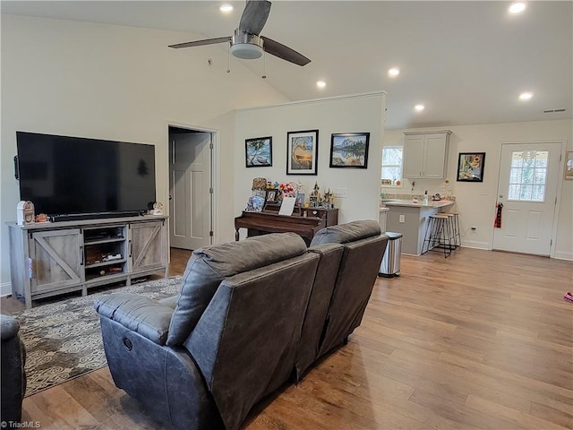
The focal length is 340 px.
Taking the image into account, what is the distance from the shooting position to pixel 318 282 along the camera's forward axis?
1.97 metres

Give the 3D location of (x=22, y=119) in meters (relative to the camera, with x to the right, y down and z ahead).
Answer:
(-2.67, -0.96, 3.44)

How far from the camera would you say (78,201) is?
3617 millimetres

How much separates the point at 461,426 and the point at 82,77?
183 inches

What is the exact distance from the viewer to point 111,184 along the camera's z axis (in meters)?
3.88

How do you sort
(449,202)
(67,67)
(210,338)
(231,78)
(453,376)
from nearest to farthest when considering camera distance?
(210,338), (453,376), (67,67), (231,78), (449,202)

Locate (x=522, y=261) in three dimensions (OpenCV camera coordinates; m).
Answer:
(3.99, 0.78, 5.76)

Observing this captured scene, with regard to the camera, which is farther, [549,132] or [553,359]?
[549,132]

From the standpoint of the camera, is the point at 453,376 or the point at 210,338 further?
the point at 453,376

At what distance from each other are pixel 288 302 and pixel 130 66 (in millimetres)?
3954

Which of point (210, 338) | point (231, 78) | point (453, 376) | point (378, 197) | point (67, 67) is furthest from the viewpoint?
point (231, 78)

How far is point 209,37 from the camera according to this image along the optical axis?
488 cm

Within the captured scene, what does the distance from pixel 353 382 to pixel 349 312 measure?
0.47 meters

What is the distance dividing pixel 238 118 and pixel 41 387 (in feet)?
15.2

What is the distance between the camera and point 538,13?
3.51 meters

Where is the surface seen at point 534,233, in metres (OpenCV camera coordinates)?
(4.54, 0.34, 6.23)

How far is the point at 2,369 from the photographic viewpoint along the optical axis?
4.40ft

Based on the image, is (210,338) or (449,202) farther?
(449,202)

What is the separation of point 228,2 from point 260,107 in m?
1.91

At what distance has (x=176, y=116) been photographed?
4.88 m

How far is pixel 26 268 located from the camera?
3.09 m

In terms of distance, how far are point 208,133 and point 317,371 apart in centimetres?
429

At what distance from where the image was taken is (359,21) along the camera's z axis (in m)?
3.97
